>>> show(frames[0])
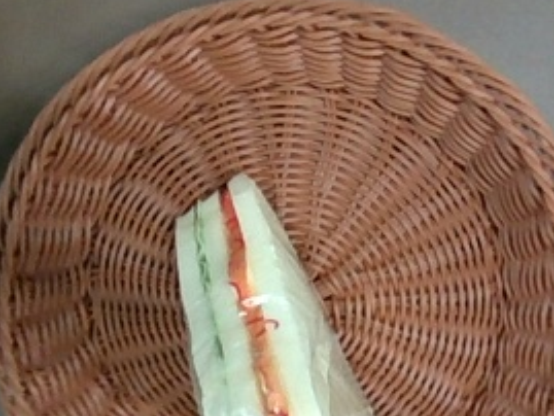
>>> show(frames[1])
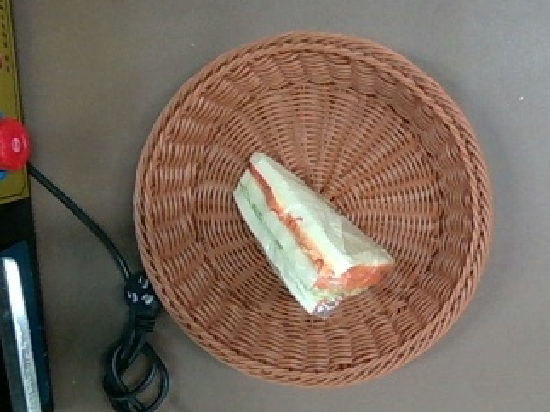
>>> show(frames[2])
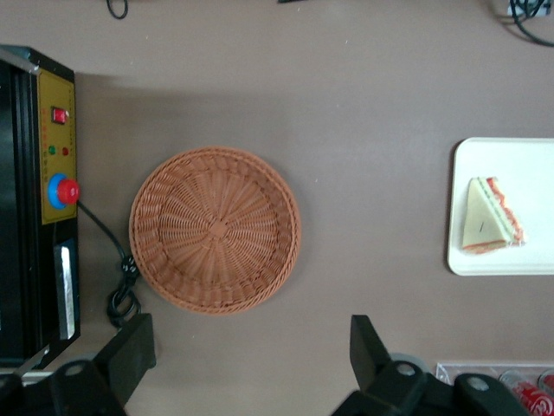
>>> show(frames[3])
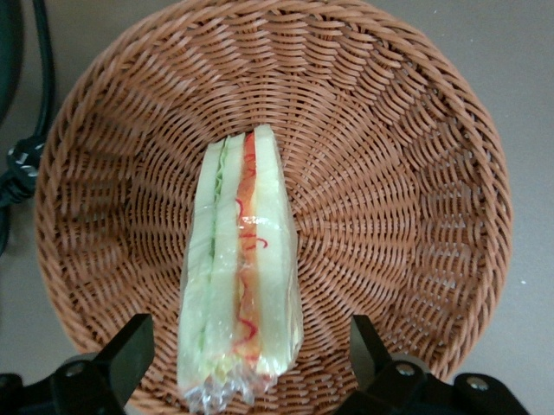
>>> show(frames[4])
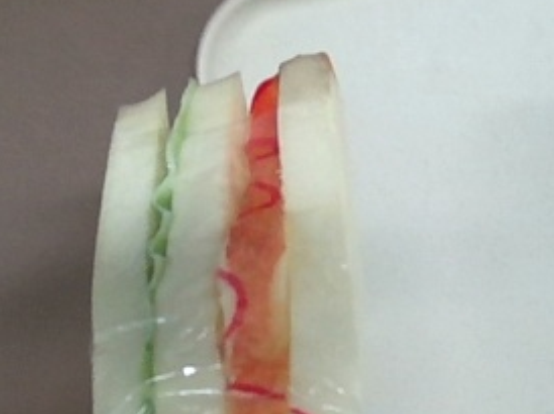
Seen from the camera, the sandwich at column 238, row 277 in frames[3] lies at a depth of 16 cm.
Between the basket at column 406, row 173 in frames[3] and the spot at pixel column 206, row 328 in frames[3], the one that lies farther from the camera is the basket at column 406, row 173 in frames[3].
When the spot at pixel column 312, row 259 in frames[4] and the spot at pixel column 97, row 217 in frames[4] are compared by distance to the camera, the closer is the spot at pixel column 312, row 259 in frames[4].
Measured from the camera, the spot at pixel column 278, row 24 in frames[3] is 20 cm away.
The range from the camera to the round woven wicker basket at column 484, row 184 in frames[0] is 39 cm.
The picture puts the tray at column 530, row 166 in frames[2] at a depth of 65 cm.
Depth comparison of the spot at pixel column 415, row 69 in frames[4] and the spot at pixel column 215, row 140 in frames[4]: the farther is the spot at pixel column 415, row 69 in frames[4].
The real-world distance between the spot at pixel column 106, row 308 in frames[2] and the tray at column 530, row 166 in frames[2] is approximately 86 cm.
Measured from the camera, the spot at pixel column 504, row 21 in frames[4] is 31 cm away.
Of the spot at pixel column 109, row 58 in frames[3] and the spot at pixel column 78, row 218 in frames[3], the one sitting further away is the spot at pixel column 78, row 218 in frames[3].
